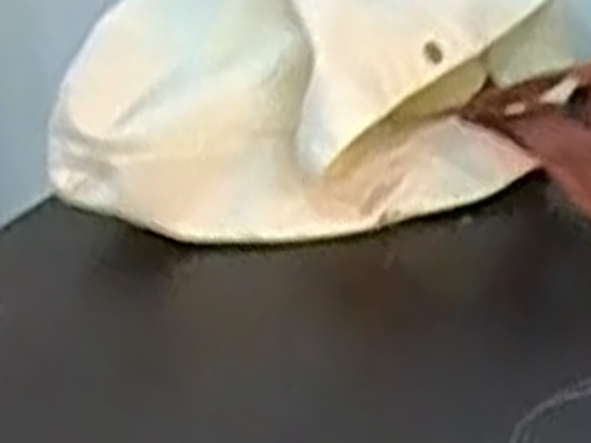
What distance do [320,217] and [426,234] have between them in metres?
0.055

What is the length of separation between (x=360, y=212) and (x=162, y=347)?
117 mm

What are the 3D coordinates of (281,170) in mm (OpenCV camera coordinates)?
(-7, -24, 734)

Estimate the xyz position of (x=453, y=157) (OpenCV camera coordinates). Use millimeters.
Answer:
(76, -31, 736)

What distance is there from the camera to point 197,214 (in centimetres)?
73.2

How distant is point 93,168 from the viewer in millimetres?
724

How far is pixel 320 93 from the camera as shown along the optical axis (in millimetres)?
692

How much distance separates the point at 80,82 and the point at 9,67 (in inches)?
13.98

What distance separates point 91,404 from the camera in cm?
64.9

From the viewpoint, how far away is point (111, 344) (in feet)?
2.255

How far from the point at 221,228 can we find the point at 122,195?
4.9 centimetres

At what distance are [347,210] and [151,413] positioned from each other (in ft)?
0.472

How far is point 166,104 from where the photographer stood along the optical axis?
28.58 inches

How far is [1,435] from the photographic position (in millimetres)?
623

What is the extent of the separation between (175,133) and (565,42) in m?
0.238

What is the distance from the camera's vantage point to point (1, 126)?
3.533ft

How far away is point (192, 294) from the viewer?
28.57 inches

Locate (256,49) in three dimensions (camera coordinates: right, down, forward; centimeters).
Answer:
(-1.8, -8.1, 72.7)
